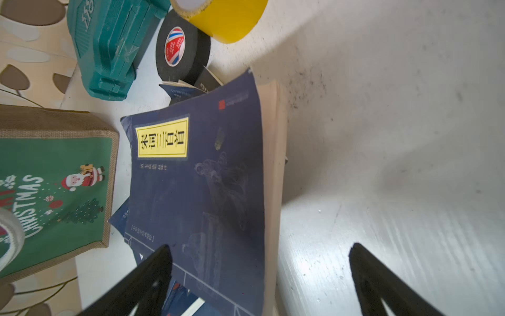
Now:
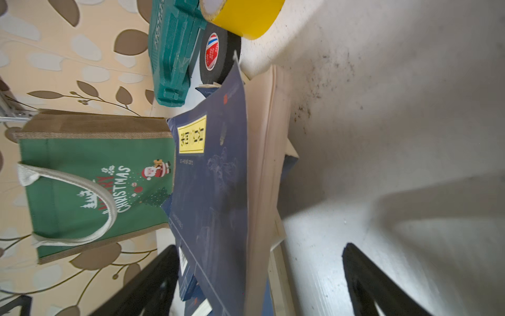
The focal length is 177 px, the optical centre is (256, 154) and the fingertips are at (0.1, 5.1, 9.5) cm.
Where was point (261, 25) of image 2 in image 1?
[236, 31]
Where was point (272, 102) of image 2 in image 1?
[277, 113]
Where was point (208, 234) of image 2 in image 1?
[203, 240]
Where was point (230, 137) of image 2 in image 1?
[232, 142]
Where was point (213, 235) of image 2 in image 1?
[212, 240]
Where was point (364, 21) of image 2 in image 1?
[334, 52]
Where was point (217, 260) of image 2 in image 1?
[220, 263]
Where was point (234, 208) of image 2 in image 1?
[243, 209]
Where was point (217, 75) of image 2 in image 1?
[183, 72]
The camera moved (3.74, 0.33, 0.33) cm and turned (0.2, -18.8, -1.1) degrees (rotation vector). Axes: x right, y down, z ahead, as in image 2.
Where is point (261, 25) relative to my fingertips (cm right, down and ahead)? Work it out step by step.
Same point in image 1: (236, 31)
Lens distortion: small
Corrected for the turn = (236, 31) rotated by (-0.2, 18.8, 1.1) degrees = (297, 30)
Disparity in x = 297 − 261 = 36 px
Pixels from centre = 297 − 256 = 41 px
Depth = (focal length × move right − pixels from centre × move ahead) ÷ disparity = (177 × 3.74 − 41 × 0.33) ÷ 36 = (661.98 − 13.53) ÷ 36 = 648.45 ÷ 36 = 18.0 cm
Right of the camera ≈ 0.5 cm
Down from the camera ≈ -12.3 cm
Offset = (right, down, depth) − fingertips = (0.5, -12.3, 18.0) − (0.1, 5.1, 9.5) = (0.4, -17.4, 8.5) cm
Between the fingers? no
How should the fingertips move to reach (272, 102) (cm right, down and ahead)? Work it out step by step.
Same point in image 1: (277, 113)
Lens distortion: small
Corrected for the turn = (277, 113) rotated by (-0.2, 18.8, 1.1) degrees = (342, 111)
Disparity in x = 342 − 272 = 70 px
Pixels from centre = 342 − 256 = 86 px
Depth = (focal length × move right − pixels from centre × move ahead) ÷ disparity = (177 × 3.74 − 86 × 0.33) ÷ 70 = (661.98 − 28.38) ÷ 70 = 633.6 ÷ 70 = 9.1 cm
Right of the camera ≈ 0.8 cm
Down from the camera ≈ -2.5 cm
Offset = (right, down, depth) − fingertips = (0.8, -2.5, 9.1) − (0.1, 5.1, 9.5) = (0.7, -7.6, -0.4) cm
Between the fingers? no
